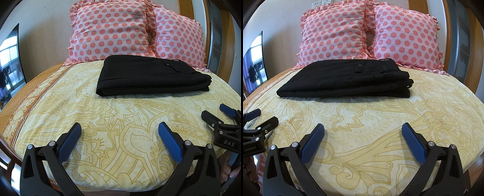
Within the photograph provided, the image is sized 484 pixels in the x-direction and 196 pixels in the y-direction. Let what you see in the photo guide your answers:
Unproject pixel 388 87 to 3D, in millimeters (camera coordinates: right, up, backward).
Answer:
(43, 19, -155)

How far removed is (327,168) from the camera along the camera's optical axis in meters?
0.069

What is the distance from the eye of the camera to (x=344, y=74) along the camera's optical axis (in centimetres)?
21.4

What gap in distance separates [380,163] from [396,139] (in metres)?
0.036

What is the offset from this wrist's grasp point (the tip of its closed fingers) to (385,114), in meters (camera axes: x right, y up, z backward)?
(0.032, 0.012, -0.005)

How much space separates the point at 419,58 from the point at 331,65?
1.280 feet

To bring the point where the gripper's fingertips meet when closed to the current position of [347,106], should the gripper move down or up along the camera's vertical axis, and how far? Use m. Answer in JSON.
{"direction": "up", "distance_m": 0.023}

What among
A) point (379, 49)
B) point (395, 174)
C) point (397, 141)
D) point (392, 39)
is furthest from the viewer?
point (379, 49)

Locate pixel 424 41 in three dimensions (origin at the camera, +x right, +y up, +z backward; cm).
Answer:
(30.1, 27.9, -31.2)

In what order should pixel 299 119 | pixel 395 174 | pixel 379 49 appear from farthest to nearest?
pixel 379 49 > pixel 299 119 > pixel 395 174

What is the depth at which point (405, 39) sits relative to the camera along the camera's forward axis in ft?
1.090

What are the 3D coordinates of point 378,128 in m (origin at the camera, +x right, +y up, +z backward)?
(0.019, -0.038, -0.115)

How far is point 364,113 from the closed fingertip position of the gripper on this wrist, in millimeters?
18

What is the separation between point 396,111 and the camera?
5.46 inches

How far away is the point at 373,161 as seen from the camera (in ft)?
0.256

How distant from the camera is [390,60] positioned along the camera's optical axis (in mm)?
295

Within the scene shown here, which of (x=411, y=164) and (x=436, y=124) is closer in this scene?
(x=411, y=164)

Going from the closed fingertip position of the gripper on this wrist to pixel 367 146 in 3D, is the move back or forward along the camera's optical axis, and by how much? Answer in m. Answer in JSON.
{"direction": "back", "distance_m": 0.036}

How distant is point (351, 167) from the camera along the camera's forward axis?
73 mm

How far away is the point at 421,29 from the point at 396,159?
1.729ft

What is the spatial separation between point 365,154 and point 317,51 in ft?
1.700

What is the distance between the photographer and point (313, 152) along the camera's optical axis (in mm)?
71

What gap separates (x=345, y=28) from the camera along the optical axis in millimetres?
370

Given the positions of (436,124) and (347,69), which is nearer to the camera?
(436,124)

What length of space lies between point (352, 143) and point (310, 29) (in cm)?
62.3

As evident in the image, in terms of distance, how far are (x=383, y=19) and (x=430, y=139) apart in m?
0.514

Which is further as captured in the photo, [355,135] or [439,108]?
[439,108]
